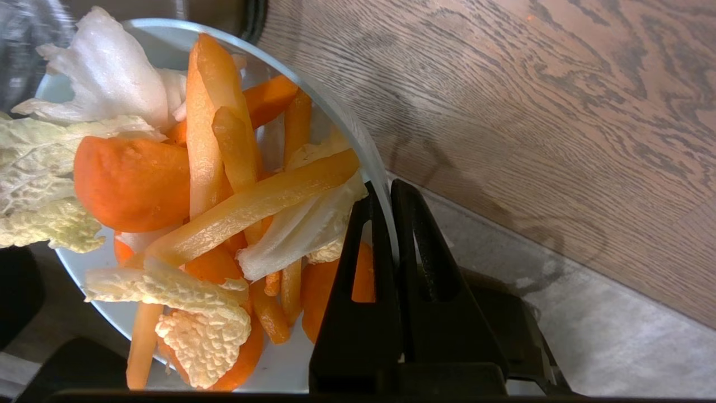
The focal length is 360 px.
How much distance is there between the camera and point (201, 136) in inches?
4.58

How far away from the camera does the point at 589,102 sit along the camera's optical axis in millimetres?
478

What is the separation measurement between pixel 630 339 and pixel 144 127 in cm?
98.2

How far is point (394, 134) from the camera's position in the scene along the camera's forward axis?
21.21 inches

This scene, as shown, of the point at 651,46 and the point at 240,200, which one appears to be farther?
the point at 651,46

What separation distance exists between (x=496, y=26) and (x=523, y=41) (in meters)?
0.041

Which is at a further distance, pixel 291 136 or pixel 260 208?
pixel 291 136

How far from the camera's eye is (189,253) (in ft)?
0.367

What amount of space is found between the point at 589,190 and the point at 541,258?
16.2 centimetres

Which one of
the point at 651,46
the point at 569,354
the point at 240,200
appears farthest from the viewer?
the point at 569,354

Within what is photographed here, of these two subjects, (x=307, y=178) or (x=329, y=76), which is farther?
(x=329, y=76)

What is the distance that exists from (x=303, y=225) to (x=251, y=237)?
0.019m

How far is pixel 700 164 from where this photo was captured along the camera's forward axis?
1.690ft

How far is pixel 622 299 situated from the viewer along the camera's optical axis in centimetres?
70.3

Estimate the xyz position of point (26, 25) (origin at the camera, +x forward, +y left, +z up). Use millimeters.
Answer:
(272, 255, 137)

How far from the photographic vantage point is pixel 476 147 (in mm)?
537

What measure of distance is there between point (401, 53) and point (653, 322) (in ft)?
2.459

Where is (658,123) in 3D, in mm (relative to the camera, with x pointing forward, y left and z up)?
(486, -409, 110)

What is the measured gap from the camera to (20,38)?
27.5 centimetres

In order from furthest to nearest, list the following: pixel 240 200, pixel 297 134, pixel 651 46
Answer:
pixel 651 46
pixel 297 134
pixel 240 200

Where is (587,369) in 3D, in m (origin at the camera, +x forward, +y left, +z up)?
(0.856, -0.548, -0.398)

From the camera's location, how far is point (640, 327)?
2.440 feet

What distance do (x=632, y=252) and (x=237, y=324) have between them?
0.734 meters
